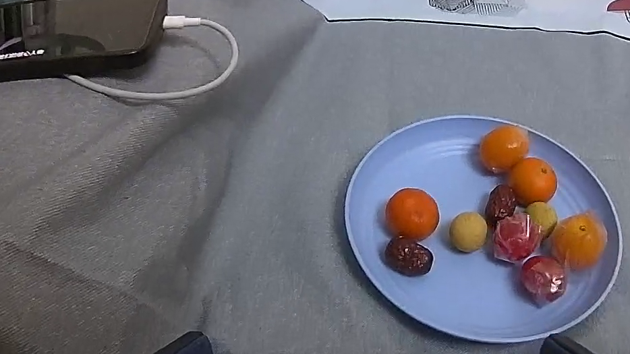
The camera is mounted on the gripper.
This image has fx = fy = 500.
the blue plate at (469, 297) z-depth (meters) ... 0.330
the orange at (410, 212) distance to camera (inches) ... 13.5
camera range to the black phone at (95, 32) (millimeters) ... 244
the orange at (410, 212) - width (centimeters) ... 3.7
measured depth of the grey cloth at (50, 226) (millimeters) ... 180
